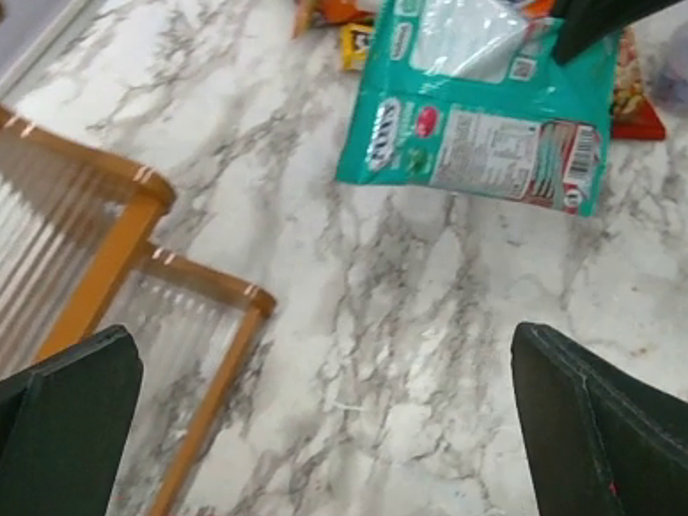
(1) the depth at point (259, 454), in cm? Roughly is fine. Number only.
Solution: 48
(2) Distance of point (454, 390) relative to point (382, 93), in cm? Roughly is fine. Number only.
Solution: 22
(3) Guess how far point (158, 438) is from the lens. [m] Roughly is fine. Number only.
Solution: 0.49
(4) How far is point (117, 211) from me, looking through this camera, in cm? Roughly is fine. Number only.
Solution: 40
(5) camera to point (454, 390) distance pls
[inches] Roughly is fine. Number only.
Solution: 19
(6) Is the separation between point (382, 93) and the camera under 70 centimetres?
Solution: yes
